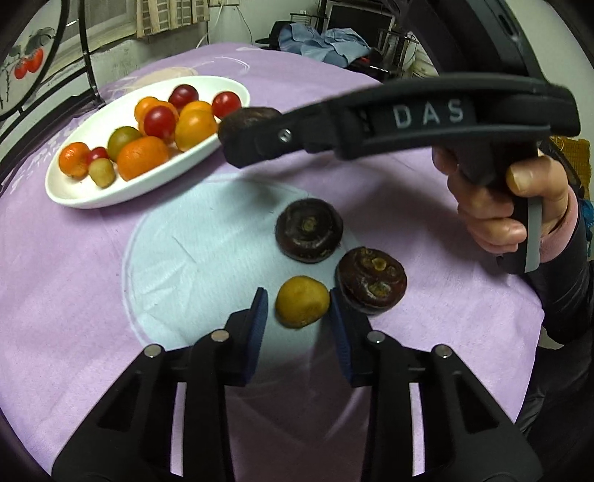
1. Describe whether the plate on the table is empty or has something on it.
The plate has several colourful round fruits on it.
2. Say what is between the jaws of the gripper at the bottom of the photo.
a small, round, yellowish-brown fruit
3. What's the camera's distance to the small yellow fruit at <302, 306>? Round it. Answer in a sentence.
Its depth is about 11 cm.
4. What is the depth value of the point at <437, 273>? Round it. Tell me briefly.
15 cm or so.
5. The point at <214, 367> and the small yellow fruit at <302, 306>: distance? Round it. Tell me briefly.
About 6 cm, straight-line.
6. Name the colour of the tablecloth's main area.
light purple
